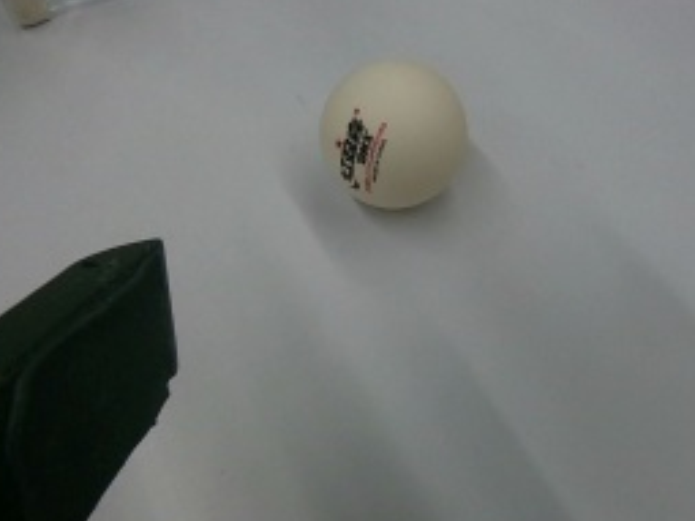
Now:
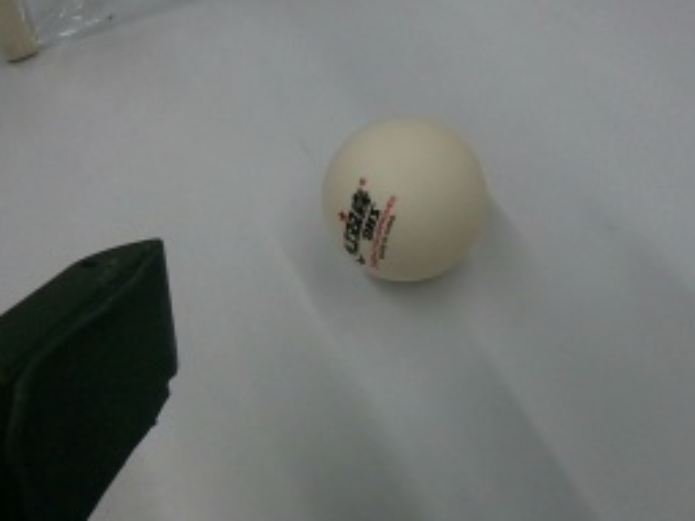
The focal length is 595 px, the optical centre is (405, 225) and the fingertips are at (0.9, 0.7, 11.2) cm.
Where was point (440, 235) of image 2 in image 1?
[426, 160]
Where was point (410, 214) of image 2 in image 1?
[399, 139]
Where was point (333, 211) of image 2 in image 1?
[330, 141]
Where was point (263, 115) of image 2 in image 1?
[261, 72]
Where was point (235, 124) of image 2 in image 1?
[236, 80]
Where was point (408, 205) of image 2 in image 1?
[397, 132]
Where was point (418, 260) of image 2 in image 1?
[407, 184]
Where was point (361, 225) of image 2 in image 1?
[355, 150]
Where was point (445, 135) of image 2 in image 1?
[429, 74]
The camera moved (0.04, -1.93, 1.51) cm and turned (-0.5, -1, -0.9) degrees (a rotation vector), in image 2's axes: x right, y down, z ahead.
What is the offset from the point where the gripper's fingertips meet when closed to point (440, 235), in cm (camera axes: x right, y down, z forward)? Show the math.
Same point in image 1: (426, 160)
Lens distortion: small
Corrected for the turn = (426, 160) rotated by (0.5, 1, 0.9) degrees = (437, 155)
Shift in y = 155 - 235 = -80 px
Pixels from centre = 155 - 225 = -70 px
Depth = (focal length * move down - pixels from centre * move ahead) / shift = (595 * (-1.93) - (-70) * 1.51) / (-80) = (-1148.35 - (-105.7)) / (-80) = -1042.65 / (-80) = 13.0 cm
Right of the camera = (x - centre x) * depth / focal length = (440 - 405) * 13.0 / 595 = 0.8 cm
Down from the camera = (y - centre y) * depth / focal length = (235 - 225) * 13.0 / 595 = 0.2 cm
Offset = (right, down, depth) - fingertips = (0.8, 0.2, 13.0) - (0.9, 0.7, 11.2) = (-0.1, -0.5, 1.8) cm
If I closed now, would that point be between the fingertips? no
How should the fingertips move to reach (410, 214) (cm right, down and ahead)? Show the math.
Same point in image 1: (399, 139)
Lens distortion: small
Corrected for the turn = (399, 139) rotated by (0.5, 1, 0.9) degrees = (411, 134)
Shift in y = 134 - 214 = -80 px
Pixels from centre = 134 - 225 = -91 px
Depth = (focal length * move down - pixels from centre * move ahead) / shift = (595 * (-1.93) - (-91) * 1.51) / (-80) = (-1148.35 - (-137.41)) / (-80) = -1010.94 / (-80) = 12.6 cm
Right of the camera = (x - centre x) * depth / focal length = (410 - 405) * 12.6 / 595 = 0.1 cm
Down from the camera = (y - centre y) * depth / focal length = (214 - 225) * 12.6 / 595 = -0.2 cm
Offset = (right, down, depth) - fingertips = (0.1, -0.2, 12.6) - (0.9, 0.7, 11.2) = (-0.8, -0.9, 1.4) cm
If I closed now, would that point be between the fingertips? no
